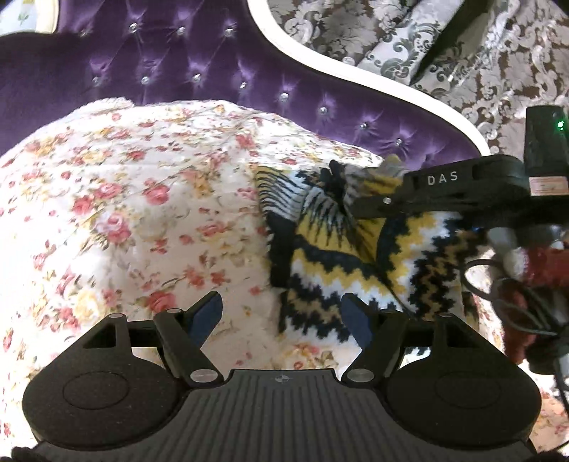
1. The purple tufted headboard at <177, 71> is how far from the camera, in cm? Format: JSON
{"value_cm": 43.4}
2. The floral bedspread at <142, 213> is how far from the camera, in cm? Format: JSON
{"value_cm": 20.1}
3. The surface at <205, 170> is how far from the camera, in cm? Format: JSON
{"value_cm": 26.7}
4. The surface at <179, 103> is how far from the camera, in cm? Format: JSON
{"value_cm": 42.3}
5. The surface at <93, 138> is how far from the camera, in cm? Format: JSON
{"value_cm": 27.3}
6. The surface at <379, 137> is how far from the camera, in cm? Format: JSON
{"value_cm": 55.2}
